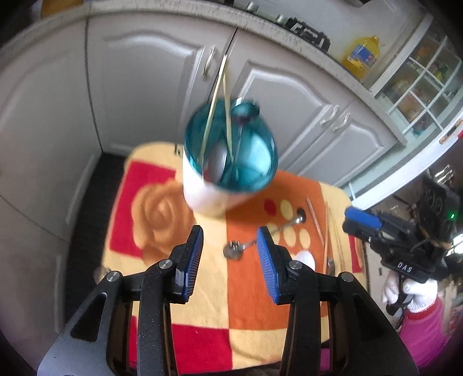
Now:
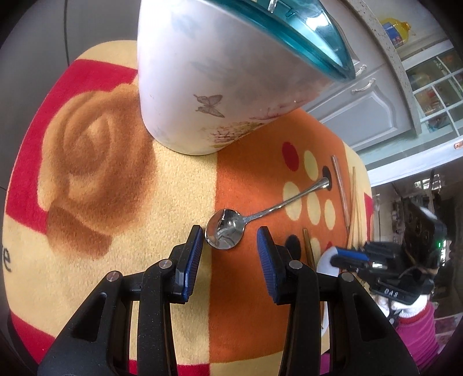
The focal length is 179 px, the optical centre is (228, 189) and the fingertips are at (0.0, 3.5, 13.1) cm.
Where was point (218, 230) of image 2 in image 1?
[228, 250]
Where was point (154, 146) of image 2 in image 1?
[194, 214]
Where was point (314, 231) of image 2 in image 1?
[291, 250]
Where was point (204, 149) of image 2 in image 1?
[219, 214]
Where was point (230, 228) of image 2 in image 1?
[236, 250]
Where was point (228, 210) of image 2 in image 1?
[233, 241]
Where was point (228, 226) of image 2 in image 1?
[234, 249]
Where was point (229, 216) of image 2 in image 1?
[235, 244]
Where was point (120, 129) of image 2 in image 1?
[175, 206]
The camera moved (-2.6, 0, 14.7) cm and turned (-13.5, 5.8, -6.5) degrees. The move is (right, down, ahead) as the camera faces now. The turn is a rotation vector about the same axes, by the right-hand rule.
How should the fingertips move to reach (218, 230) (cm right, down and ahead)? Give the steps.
Same point in image 1: (228, 250)
Lens distortion: too large to triangulate
Estimated depth ≈ 12.7 cm
Right of the camera = (x - centre x) × depth / focal length = (218 - 228) × 12.7 / 179 = -0.7 cm
Down from the camera = (y - centre y) × depth / focal length = (230 - 189) × 12.7 / 179 = 2.9 cm
Offset = (right, down, depth) - fingertips = (-0.7, 2.9, 12.7) - (0.0, 3.5, 13.1) = (-0.7, -0.6, -0.4) cm
Would the fingertips close on that exact spot? yes
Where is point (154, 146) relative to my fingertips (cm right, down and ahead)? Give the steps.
Same point in image 1: (194, 214)
Lens distortion: too large to triangulate
Estimated depth ≈ 12.4 cm
Right of the camera ≈ -5.6 cm
Down from the camera ≈ -3.3 cm
Offset = (right, down, depth) - fingertips = (-5.6, -3.3, 12.4) - (0.0, 3.5, 13.1) = (-5.6, -6.8, -0.7) cm
Would the fingertips close on that exact spot? no
